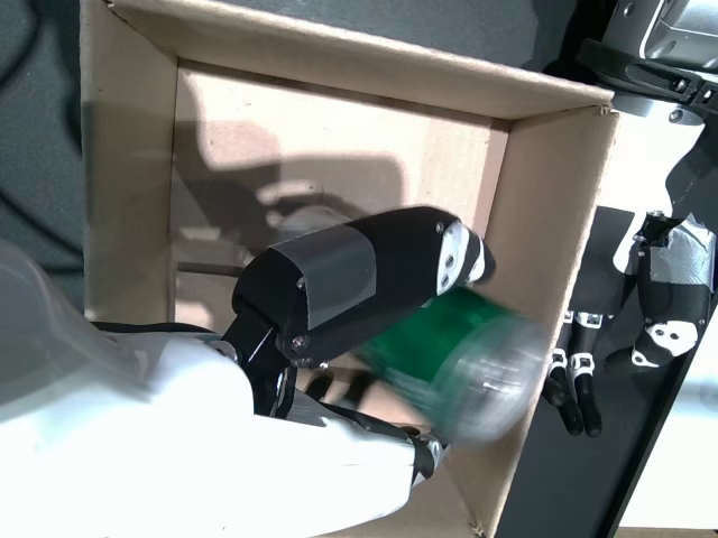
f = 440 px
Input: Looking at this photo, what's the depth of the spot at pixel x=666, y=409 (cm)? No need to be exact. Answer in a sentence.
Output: Relative to the camera, the spot at pixel x=666, y=409 sits at a depth of 35 centimeters.
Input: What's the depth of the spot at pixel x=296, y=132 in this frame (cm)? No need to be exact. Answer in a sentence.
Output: In camera coordinates, the spot at pixel x=296, y=132 has a depth of 24 centimeters.
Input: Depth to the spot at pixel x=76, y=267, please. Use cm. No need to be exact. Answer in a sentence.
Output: From the look of it, the spot at pixel x=76, y=267 is 25 centimeters from the camera.
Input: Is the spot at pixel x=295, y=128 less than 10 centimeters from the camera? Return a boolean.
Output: False
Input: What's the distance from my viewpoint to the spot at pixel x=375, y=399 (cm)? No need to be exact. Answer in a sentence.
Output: In camera coordinates, the spot at pixel x=375, y=399 has a depth of 30 centimeters.
